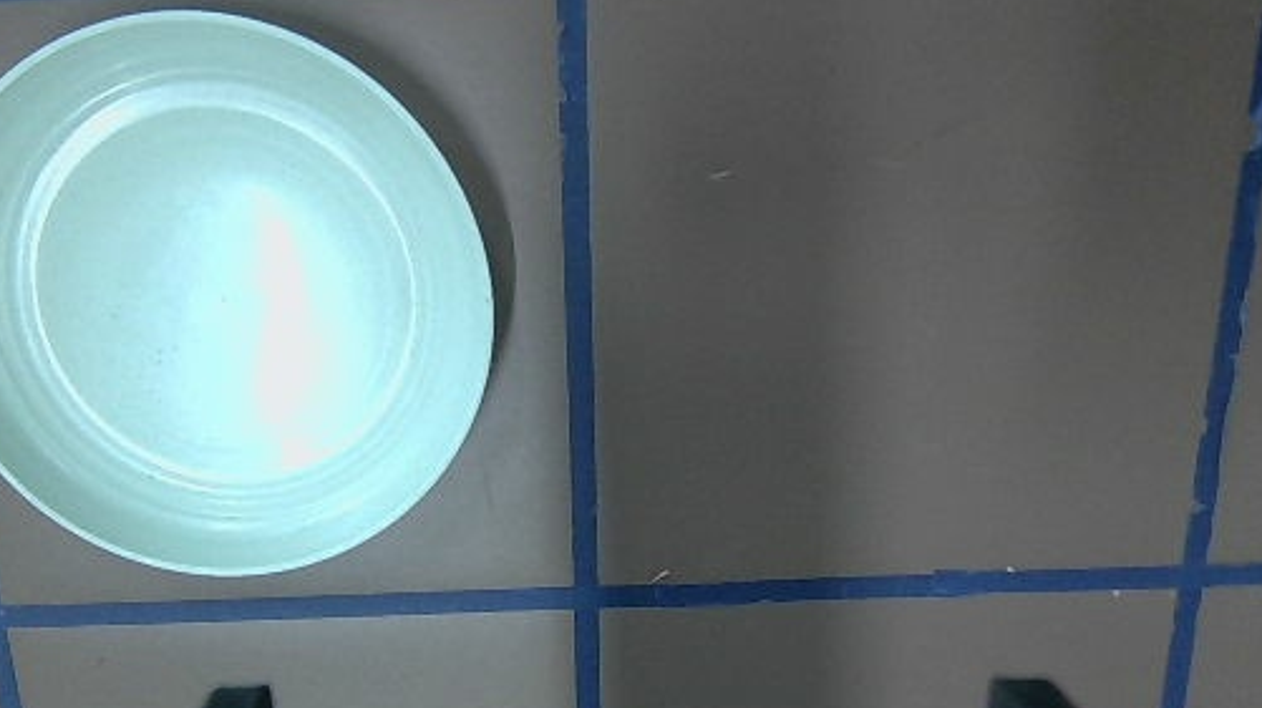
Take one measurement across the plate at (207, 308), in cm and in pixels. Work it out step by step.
True span ≈ 19.9 cm
Edges: (13, 485), (396, 101)
Span in pixels = √((396 − 13)² + (485 − 101)²) = 542 px
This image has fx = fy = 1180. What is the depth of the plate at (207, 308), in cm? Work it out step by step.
Distance from the camera = focal length × true span / span in pixels = 1180 × 19.9 / 542 = 43.3 cm
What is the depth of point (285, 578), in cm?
46.7
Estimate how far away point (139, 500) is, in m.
0.444
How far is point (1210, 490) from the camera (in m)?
0.453
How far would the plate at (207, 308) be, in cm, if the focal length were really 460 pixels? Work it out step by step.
Distance from the camera = focal length × true span / span in pixels = 460 × 19.9 / 542 = 16.9 cm
